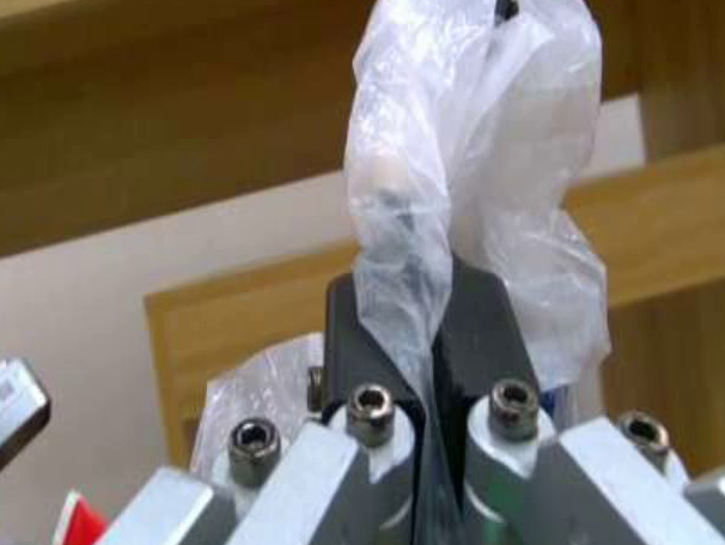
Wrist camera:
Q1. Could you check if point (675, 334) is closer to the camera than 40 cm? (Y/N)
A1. N

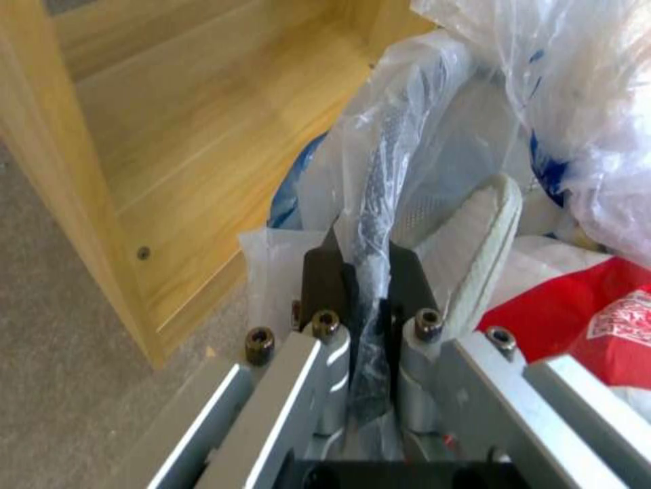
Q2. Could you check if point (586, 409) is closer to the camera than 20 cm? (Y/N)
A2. Y

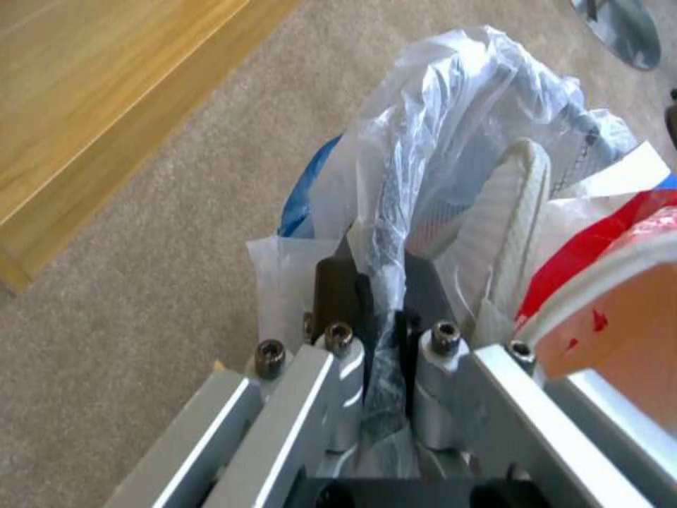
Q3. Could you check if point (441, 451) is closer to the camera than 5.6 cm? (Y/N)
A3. N

